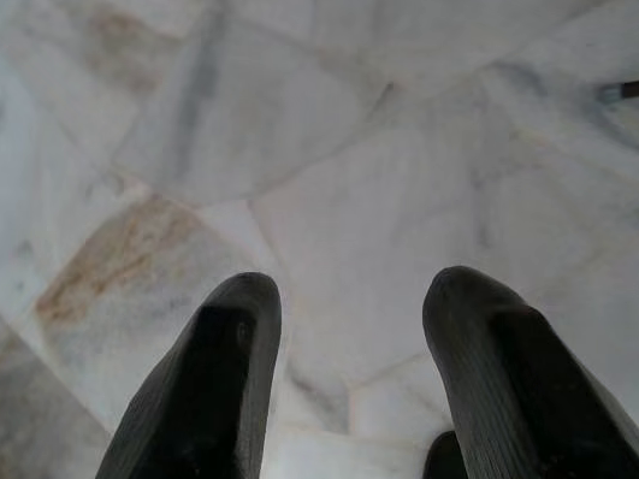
What is the direct line distance between pixel (300, 83) and pixel (532, 231)?
(1) 43.3 cm
(2) 17.5 cm
(3) 27.5 cm
(4) 68.1 cm
1
Please report the distance between the lens and pixel (300, 83).
(1) 122.8 cm
(2) 184.7 cm
(3) 54.2 cm
(4) 81.6 cm
4
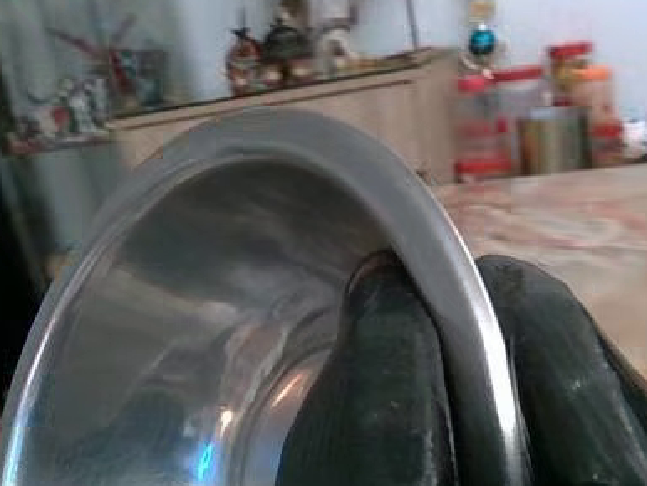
What is the direct line distance between the bowl at pixel (191, 389) and pixel (250, 247)?
(1) 3.8 cm
(2) 1.8 cm
1
Please report the distance between the lens and the bowl at pixel (191, 389).
(1) 7.7 cm
(2) 3.9 cm
(3) 15.3 cm
3
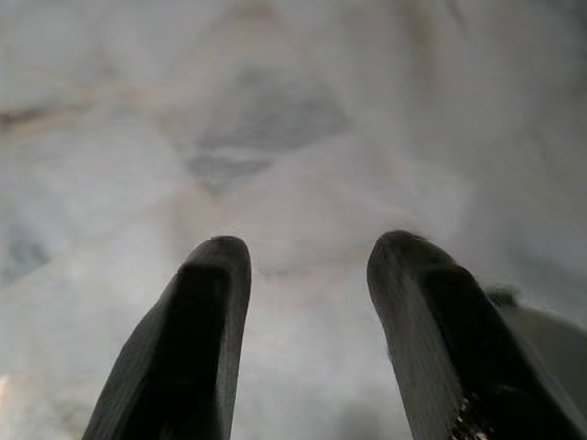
What is the direct line distance between pixel (106, 235) and pixel (159, 162)?
(1) 7.7 cm
(2) 16.9 cm
2
Please report the distance between the lens and pixel (50, 229).
(1) 45.0 cm
(2) 79.4 cm
2
